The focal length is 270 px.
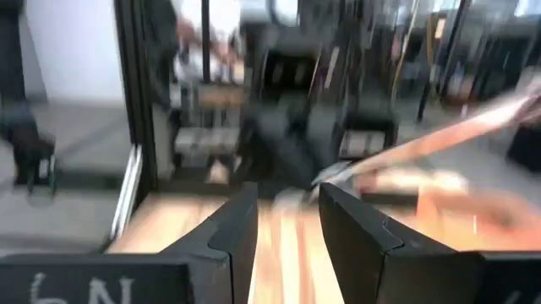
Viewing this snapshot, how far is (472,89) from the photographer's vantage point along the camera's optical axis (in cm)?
417.0

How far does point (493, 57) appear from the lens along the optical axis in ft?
12.99

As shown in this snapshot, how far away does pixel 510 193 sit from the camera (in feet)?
7.72

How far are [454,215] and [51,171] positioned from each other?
0.84 meters

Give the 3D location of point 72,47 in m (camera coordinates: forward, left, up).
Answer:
(3.653, 2.638, 1.373)

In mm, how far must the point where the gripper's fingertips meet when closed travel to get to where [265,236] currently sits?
401

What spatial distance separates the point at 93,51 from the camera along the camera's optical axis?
3.63m

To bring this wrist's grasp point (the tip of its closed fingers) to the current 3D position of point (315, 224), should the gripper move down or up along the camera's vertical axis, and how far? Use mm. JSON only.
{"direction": "down", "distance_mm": 124}

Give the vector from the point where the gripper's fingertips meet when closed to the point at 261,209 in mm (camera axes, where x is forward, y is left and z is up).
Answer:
(456, 25, -103)

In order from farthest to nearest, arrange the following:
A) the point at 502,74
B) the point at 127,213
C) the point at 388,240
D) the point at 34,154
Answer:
the point at 502,74 → the point at 34,154 → the point at 127,213 → the point at 388,240

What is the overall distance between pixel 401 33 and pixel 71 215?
396.8cm

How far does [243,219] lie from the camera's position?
74mm

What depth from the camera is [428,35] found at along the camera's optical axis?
3.63 meters

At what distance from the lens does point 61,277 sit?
0.03 meters

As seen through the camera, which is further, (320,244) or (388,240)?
(320,244)

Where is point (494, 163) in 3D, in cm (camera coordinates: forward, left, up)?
(292.7, -242.7, -14.7)

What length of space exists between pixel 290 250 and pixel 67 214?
426mm

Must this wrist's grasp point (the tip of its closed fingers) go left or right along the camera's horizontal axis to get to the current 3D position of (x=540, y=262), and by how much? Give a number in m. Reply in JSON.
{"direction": "right", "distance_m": 0.025}

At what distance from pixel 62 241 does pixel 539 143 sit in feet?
12.16

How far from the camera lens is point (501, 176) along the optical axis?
265.7 cm

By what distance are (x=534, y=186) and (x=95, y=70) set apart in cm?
518.8

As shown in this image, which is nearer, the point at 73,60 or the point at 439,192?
the point at 439,192

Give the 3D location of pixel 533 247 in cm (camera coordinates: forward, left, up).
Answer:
(42.6, -41.4, -15.2)

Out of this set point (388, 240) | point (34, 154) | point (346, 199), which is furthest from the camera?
point (34, 154)

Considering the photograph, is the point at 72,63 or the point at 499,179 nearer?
the point at 499,179

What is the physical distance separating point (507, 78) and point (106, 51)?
18.872ft

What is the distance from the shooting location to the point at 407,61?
3.70 m
